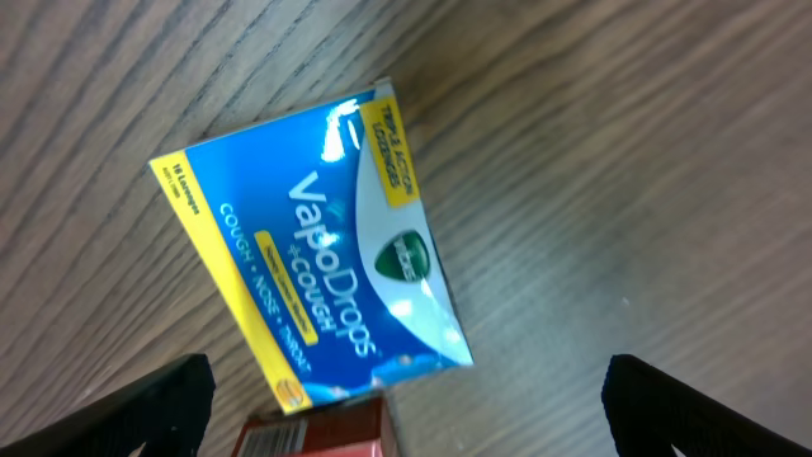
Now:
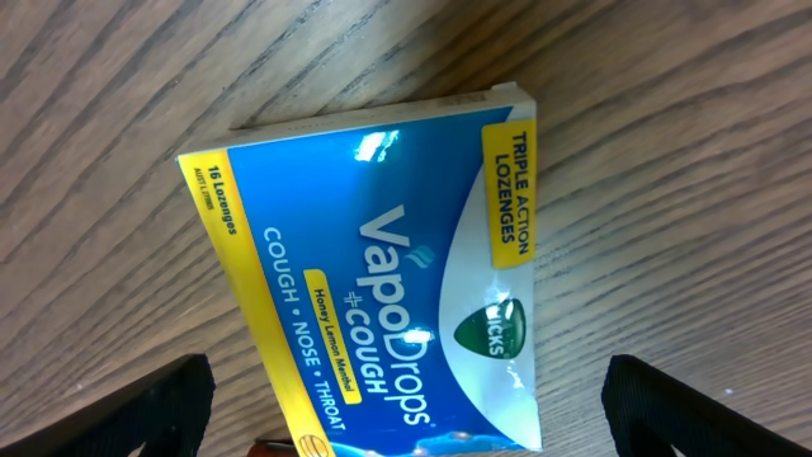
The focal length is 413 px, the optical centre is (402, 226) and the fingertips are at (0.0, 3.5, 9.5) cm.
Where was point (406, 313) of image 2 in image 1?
[335, 255]
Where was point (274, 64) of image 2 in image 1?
[215, 90]
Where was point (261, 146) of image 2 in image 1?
[210, 143]
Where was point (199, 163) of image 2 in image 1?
[166, 163]
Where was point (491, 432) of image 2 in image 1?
[426, 350]
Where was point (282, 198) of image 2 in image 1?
[230, 180]
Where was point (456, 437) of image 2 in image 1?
[401, 361]
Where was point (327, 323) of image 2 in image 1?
[279, 273]
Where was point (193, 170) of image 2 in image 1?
[162, 170]
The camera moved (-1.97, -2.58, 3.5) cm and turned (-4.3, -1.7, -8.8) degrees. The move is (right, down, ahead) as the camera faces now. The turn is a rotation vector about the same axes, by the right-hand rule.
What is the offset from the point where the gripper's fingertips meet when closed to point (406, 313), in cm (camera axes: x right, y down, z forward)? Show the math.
In image 1: (335, 255)
Lens distortion: small
With the camera's turn undone = (335, 255) rotated by (4.3, 1.7, 8.8) degrees = (346, 214)
Shift in y = 214 - 313 = -99 px
Pixels from centre = 214 - 226 = -12 px
Depth = (focal length · move down - pixels from centre · move ahead) / shift = (413 · (-2.58) - (-12) · 3.5) / (-99) = (-1065.54 - (-42)) / (-99) = -1023.54 / (-99) = 10.3 cm
Right of the camera = (x - centre x) · depth / focal length = (406 - 402) · 10.3 / 413 = 0.1 cm
Down from the camera = (y - centre y) · depth / focal length = (313 - 226) · 10.3 / 413 = 2.2 cm
From the fingertips = (right, down, depth) - fingertips = (0.1, 2.2, 10.3) - (0.0, 3.5, 9.5) = (0.1, -1.3, 0.8) cm
Would the fingertips close on that exact spot? maybe
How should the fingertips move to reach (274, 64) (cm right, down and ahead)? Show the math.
In image 1: (215, 90)
Lens distortion: small
With the camera's turn undone = (215, 90) rotated by (4.3, 1.7, 8.8) degrees = (250, 30)
Shift in y = 30 - 64 = -34 px
Pixels from centre = 30 - 226 = -196 px
Depth = (focal length · move down - pixels from centre · move ahead) / shift = (413 · (-2.58) - (-196) · 3.5) / (-34) = (-1065.54 - (-686)) / (-34) = -379.54 / (-34) = 11.2 cm
Right of the camera = (x - centre x) · depth / focal length = (274 - 402) · 11.2 / 413 = -3.5 cm
Down from the camera = (y - centre y) · depth / focal length = (64 - 226) · 11.2 / 413 = -4.4 cm
From the fingertips = (right, down, depth) - fingertips = (-3.5, -4.4, 11.2) - (0.0, 3.5, 9.5) = (-3.5, -7.9, 1.7) cm
Would the fingertips close on that exact spot? no
